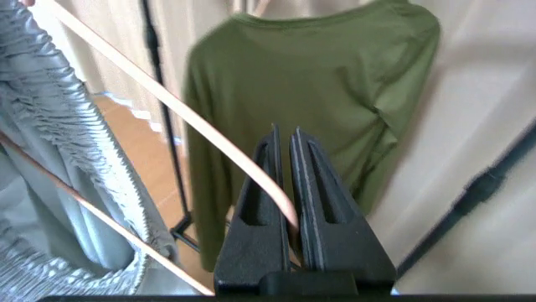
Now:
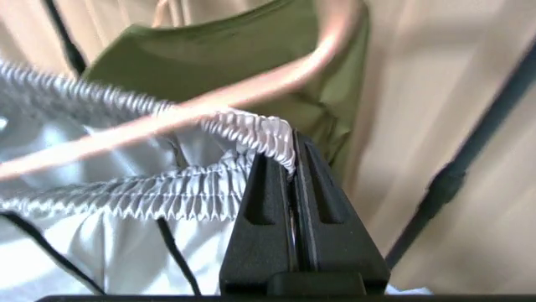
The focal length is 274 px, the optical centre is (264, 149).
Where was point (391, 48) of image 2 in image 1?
[444, 59]
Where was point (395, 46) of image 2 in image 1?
[448, 58]
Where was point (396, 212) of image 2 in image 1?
[421, 217]
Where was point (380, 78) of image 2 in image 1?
[428, 86]
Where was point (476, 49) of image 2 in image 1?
[526, 68]
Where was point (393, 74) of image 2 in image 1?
[441, 83]
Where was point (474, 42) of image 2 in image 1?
[525, 61]
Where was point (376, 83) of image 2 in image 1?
[424, 90]
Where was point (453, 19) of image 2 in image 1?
[508, 39]
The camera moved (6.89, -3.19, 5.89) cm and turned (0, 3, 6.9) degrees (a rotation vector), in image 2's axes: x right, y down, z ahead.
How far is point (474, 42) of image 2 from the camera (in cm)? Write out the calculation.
Match in image 1: (525, 61)
Lens distortion: too large to triangulate
Depth by eye ~ 40.1 cm
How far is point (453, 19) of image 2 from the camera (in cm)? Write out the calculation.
Match in image 1: (508, 39)
Lens distortion: too large to triangulate
Depth by eye ~ 38.9 cm
